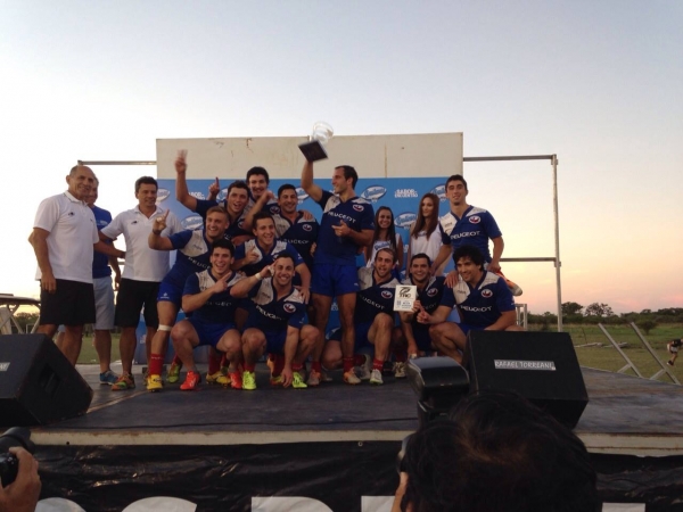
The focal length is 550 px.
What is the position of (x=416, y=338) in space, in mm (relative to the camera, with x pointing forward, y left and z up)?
(5012, -678, -750)

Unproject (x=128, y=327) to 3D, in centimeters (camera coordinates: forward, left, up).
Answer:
(452, 175, -58)

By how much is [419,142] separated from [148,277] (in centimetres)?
335

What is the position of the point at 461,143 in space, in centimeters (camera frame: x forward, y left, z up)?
(628, -137, 128)

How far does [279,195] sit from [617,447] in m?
3.41

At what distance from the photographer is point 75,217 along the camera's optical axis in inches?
167

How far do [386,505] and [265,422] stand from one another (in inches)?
28.4

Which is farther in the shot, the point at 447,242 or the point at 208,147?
the point at 208,147

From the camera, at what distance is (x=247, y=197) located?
493cm

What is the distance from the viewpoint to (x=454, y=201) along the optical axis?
5031 millimetres

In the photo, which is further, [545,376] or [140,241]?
[140,241]

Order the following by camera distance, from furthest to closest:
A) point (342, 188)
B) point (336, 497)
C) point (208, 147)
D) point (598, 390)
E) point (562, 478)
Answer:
point (208, 147)
point (342, 188)
point (598, 390)
point (336, 497)
point (562, 478)

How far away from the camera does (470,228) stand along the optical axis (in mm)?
4938

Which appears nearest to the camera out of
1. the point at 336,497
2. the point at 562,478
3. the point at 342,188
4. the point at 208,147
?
the point at 562,478

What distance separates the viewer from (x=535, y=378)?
2730mm

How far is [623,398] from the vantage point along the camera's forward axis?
142 inches

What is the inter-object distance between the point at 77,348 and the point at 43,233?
36.0 inches

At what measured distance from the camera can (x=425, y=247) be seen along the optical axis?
18.0 ft

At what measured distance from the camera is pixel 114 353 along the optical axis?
16812 millimetres

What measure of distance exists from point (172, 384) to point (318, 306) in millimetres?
1371

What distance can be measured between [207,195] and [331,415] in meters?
4.12

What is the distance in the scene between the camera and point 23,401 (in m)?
2.72
